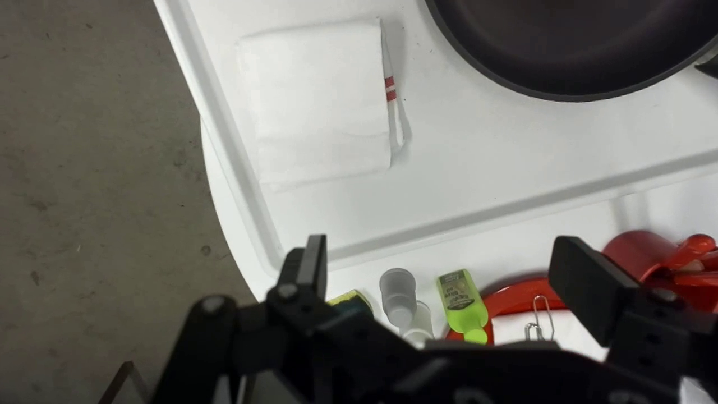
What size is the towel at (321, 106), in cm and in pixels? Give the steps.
Real size: about 15.6 cm
Edges: (307, 27), (335, 178)
Apparent size = sqrt((335 - 307)^2 + (178 - 27)^2) = 154 px
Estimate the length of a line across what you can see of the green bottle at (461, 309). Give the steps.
Real size: about 4.1 cm
Edges: (446, 314), (483, 303)
Apparent size = sqrt((483 - 446)^2 + (314 - 303)^2) = 39 px
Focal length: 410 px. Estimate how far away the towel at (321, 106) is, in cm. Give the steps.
Depth = focal length * real size / apparent size = 410 * 15.6 / 154 = 41.5 cm
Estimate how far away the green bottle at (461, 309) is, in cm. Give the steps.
Depth = focal length * real size / apparent size = 410 * 4.1 / 39 = 43.1 cm
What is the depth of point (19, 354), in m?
1.44
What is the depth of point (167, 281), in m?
1.34
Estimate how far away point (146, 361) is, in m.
1.44
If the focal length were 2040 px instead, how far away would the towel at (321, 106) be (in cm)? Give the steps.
Depth = focal length * real size / apparent size = 2040 * 15.6 / 154 = 206.6 cm
